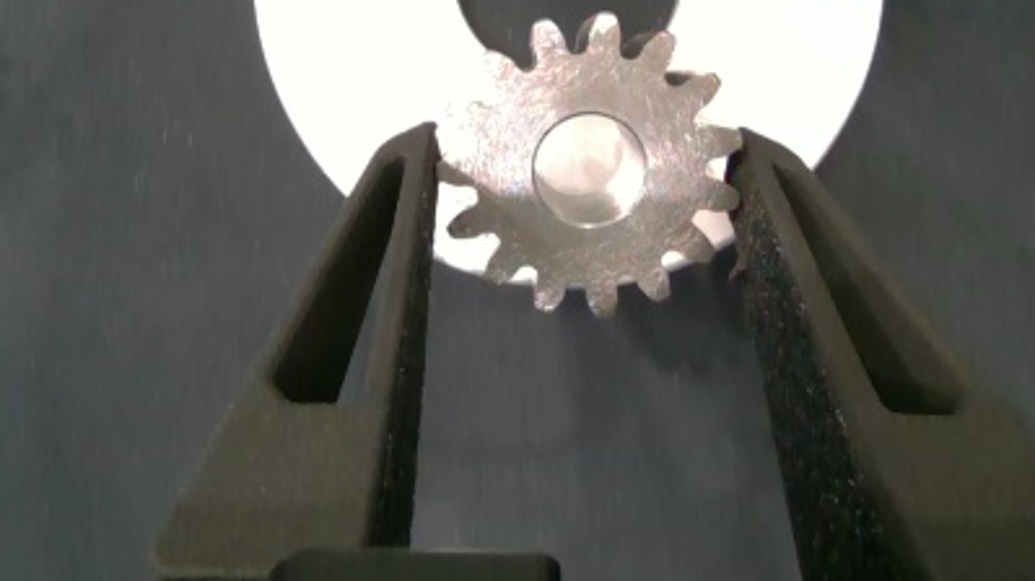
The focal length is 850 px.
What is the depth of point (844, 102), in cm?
18.6
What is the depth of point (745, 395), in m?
0.196
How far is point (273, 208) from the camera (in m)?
0.193
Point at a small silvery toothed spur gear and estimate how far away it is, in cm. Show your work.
Pixel: (610, 120)
Edges: (451, 183), (734, 148)
Apparent size = sqrt((734 - 451)**2 + (183 - 148)**2) = 285 px
True size ~ 3.9 cm
Depth = focal length * true size / apparent size = 850 * 3.9 / 285 = 11.6 cm
